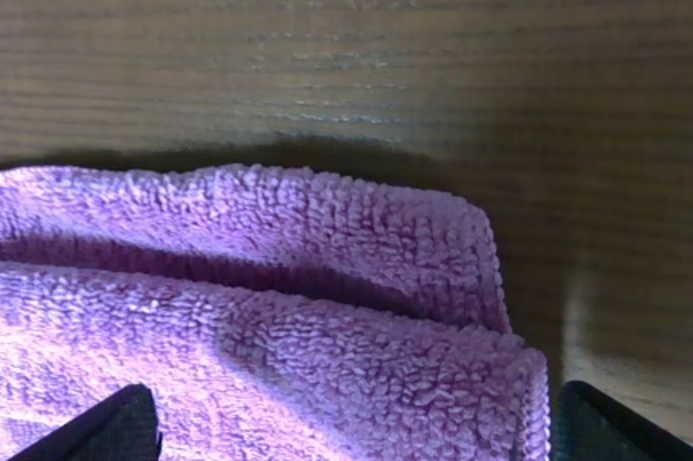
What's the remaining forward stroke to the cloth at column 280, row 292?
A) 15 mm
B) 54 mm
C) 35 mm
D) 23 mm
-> C
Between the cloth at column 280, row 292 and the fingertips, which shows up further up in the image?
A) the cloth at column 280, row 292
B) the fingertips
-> A
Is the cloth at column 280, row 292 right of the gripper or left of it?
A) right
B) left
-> B
